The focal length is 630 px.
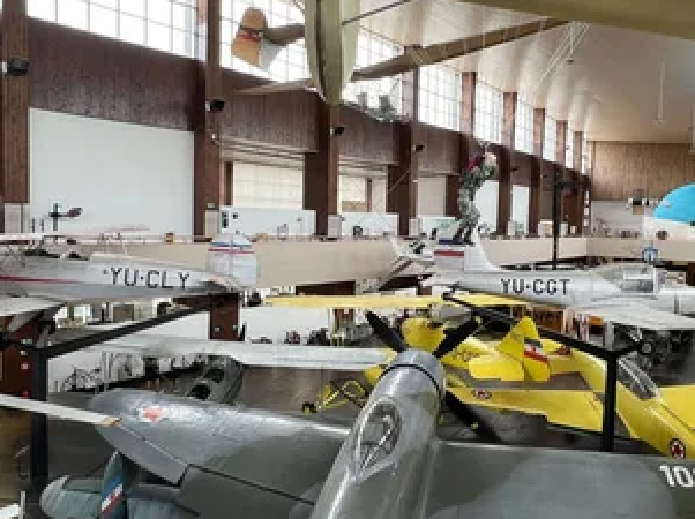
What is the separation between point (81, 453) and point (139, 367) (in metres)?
5.86

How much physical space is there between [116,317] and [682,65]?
20.2 m

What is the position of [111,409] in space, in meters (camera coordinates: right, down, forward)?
(-2.58, 1.65, 7.00)

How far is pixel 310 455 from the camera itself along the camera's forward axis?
599cm

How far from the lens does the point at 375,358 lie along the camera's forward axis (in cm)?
749

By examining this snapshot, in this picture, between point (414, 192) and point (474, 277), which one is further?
point (414, 192)

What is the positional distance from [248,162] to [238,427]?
20.4 metres

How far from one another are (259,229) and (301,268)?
5.34 m

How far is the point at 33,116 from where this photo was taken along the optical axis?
53.9 feet

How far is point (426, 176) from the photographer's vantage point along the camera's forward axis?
30597 mm

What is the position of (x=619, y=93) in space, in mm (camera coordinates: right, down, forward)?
(12143, -7402, 27659)

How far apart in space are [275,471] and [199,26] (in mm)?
17310

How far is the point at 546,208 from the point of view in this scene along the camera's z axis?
39.2 m

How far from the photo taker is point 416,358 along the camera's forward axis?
5.96 m

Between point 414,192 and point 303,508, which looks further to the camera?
point 414,192

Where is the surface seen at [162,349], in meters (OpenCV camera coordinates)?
(-2.54, 1.24, 8.76)

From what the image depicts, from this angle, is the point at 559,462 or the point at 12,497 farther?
the point at 12,497

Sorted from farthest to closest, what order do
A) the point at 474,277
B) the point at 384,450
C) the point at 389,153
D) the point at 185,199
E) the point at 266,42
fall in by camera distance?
the point at 389,153 → the point at 185,199 → the point at 266,42 → the point at 474,277 → the point at 384,450

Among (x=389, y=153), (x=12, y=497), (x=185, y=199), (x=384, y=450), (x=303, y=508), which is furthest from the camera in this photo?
(x=389, y=153)

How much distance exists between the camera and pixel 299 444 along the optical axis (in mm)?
6096

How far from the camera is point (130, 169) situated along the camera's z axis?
1842cm

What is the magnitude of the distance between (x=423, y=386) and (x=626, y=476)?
1830mm

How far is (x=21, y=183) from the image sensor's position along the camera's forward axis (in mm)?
15811
